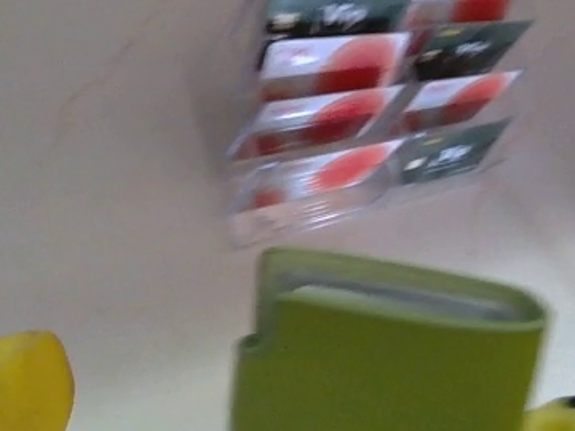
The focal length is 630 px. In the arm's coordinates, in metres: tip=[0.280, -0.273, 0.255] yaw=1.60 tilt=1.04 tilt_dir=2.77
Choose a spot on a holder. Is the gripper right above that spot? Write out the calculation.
Holder: at (379, 387)
Going straight down, the gripper lands at: (77, 418)
Error right in the picture ≈ 0.050 m
Error up in the picture ≈ 0.004 m
Picture right, in the arm's axes = (cos(yaw), sin(yaw)) = (cos(1.60), sin(1.60)) = (-0.029, 1.000)
Picture up, in the arm's axes = (-sin(yaw), cos(yaw)) = (-1.000, -0.029)
Move = error right × picture right + error up × picture up = 0.050 × (-0.029, 1.000) + 0.004 × (-1.000, -0.029) = (-0.005, 0.050) m
Target = tip + move = (0.280, -0.273) + (-0.005, 0.050) = (0.275, -0.223) m
Length of the move = √((-0.005)² + 0.050²) = 0.050 m
Lined up (within 0.02 m)? 0.050 ≥ 0.02, so no
